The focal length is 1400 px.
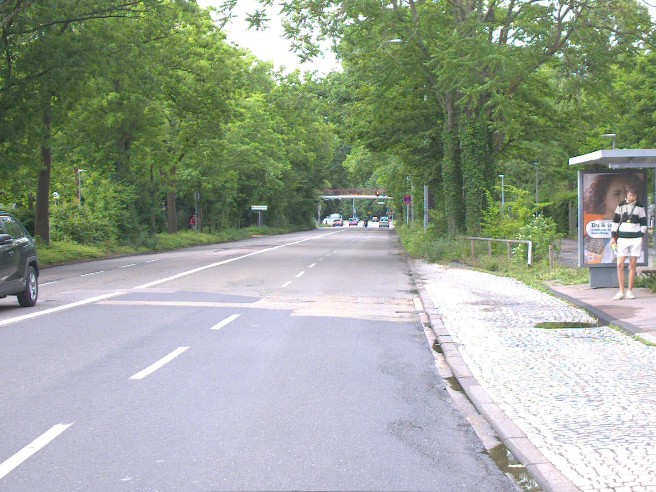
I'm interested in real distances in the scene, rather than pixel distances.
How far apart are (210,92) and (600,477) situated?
63312 mm

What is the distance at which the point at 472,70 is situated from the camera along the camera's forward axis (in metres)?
44.0

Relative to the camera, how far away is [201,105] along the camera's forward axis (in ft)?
236

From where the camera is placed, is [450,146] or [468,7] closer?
[468,7]

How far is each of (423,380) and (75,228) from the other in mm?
44115

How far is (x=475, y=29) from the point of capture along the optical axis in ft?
148

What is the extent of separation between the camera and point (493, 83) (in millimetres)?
46142

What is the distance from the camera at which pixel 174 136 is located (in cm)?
7487

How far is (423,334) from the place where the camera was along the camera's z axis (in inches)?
776

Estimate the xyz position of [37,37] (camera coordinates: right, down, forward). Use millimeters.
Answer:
(-11046, -7863, 53187)

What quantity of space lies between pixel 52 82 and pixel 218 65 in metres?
26.4

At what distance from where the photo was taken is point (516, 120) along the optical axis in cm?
4771

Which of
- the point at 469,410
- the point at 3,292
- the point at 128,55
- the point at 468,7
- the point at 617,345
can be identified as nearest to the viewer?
the point at 469,410

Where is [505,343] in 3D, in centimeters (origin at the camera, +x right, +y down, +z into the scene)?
(226, 124, 1788)

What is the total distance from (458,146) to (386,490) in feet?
135

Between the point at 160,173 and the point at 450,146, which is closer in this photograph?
the point at 450,146

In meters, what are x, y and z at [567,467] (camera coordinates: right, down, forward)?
(1.54, 1.42, 9.09)

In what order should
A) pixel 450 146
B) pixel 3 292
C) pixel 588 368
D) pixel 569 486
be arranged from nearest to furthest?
pixel 569 486
pixel 588 368
pixel 3 292
pixel 450 146

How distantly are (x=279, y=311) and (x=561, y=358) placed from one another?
875 cm

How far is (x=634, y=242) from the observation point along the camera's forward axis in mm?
23947

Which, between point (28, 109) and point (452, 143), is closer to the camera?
point (28, 109)

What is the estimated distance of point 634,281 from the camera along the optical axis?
940 inches

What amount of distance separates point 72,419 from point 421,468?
294cm
